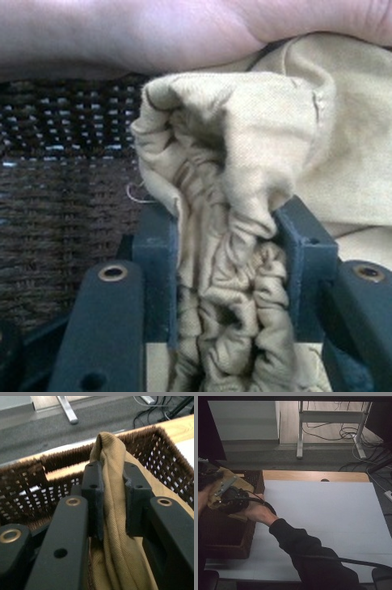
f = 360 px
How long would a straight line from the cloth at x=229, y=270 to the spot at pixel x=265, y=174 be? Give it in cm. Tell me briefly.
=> The distance is about 2.4 cm.
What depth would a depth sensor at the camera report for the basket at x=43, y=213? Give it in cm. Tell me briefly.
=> The depth is 27.3 cm.
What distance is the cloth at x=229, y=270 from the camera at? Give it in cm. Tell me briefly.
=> Approximately 8.5 cm.
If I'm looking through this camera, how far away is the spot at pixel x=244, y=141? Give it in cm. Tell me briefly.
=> The spot at pixel x=244, y=141 sits about 8.1 cm away.
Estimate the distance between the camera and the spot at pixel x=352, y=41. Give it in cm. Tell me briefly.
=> Depth: 8.9 cm.
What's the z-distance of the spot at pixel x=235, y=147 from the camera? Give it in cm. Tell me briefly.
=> Roughly 8.0 cm from the viewpoint.
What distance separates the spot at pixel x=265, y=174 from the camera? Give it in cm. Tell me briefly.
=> Maybe 8.3 cm.
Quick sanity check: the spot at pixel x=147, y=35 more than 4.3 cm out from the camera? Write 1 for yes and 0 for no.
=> 1
